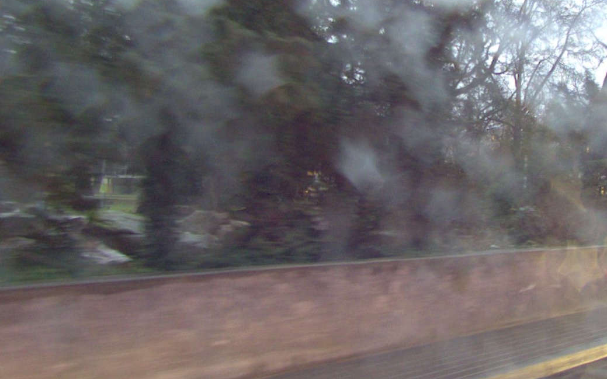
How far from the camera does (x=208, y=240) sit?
6.10 metres

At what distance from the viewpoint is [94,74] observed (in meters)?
6.08

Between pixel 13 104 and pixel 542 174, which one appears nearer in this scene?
pixel 13 104

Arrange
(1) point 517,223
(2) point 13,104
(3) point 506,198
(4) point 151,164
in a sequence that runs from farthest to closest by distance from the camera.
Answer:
(3) point 506,198 → (1) point 517,223 → (4) point 151,164 → (2) point 13,104

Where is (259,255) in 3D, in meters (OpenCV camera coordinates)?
(-0.44, 0.67, 6.17)

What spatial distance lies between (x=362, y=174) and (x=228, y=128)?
161 centimetres

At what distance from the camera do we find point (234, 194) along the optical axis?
640 cm

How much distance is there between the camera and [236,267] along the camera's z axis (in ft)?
20.2

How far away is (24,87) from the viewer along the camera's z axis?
600 centimetres

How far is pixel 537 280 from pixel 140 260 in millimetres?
4596

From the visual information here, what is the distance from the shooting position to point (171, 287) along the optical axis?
8.04 m

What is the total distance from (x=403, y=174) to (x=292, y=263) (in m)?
1.74

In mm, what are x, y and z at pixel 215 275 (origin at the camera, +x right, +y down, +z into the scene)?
(-868, 839, 6050)

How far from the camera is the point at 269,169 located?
6386mm

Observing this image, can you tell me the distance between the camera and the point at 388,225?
696 centimetres

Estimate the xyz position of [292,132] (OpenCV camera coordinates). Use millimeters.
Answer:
(-99, -599, 6486)

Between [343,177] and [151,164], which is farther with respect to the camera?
[151,164]

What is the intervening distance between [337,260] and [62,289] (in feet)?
9.09

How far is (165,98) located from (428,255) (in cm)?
383

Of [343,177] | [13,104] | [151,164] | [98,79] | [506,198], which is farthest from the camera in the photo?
[506,198]

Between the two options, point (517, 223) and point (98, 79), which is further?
point (517, 223)

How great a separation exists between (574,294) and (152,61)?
5497mm

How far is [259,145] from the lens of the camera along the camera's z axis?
6.29 m
